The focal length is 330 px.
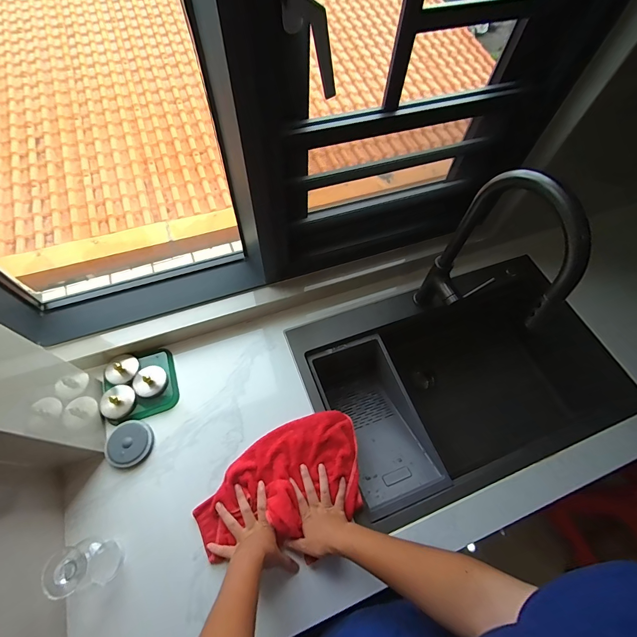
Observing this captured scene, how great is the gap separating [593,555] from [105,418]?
1.74 m

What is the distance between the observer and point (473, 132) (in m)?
0.72

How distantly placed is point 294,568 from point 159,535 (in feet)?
0.84

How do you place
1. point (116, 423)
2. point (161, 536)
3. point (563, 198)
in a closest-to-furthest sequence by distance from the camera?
1. point (563, 198)
2. point (161, 536)
3. point (116, 423)

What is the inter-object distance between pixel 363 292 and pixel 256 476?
0.55 metres

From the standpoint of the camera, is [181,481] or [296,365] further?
[296,365]

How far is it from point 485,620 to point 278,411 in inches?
18.97

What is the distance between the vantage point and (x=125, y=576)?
58.2 centimetres

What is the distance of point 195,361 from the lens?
772mm

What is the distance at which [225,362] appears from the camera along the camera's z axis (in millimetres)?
780

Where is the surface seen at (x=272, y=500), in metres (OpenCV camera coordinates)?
(-0.084, 0.331, 0.600)

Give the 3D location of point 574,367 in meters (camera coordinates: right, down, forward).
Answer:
(0.684, 0.132, 0.882)

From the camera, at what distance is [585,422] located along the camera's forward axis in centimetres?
86.3

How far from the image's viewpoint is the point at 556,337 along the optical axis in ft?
2.94

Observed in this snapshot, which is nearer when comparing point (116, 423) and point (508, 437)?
point (116, 423)

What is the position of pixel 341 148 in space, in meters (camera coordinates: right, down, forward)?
(0.069, -0.513, 0.995)

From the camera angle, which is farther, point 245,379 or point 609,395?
point 609,395

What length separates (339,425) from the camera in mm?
703

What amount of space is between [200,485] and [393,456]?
0.42 metres

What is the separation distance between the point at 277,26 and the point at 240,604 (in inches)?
28.19

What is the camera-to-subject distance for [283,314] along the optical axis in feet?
2.87

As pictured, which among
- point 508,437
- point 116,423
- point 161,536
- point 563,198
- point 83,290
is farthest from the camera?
point 508,437

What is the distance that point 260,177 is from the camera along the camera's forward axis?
527 millimetres
